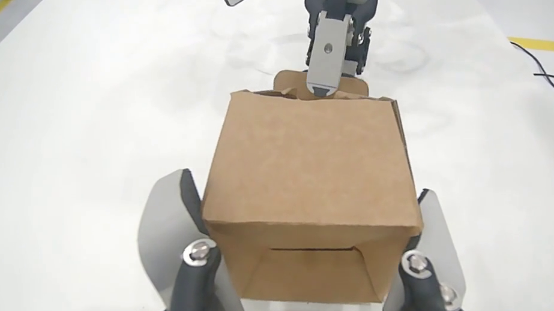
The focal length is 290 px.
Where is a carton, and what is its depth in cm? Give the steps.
Pixel: (308, 164)
Opposite edges: (207, 182), (415, 192)
Size in pixels = √((415 − 207)² + (192 − 182)²) = 208 px
Real size ≈ 7.9 cm
Distance = focal length × real size / size in pixels = 290 × 7.9 / 208 = 11.0 cm
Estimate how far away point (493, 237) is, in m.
0.196
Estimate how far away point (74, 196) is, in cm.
19.1
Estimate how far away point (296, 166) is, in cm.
11.4
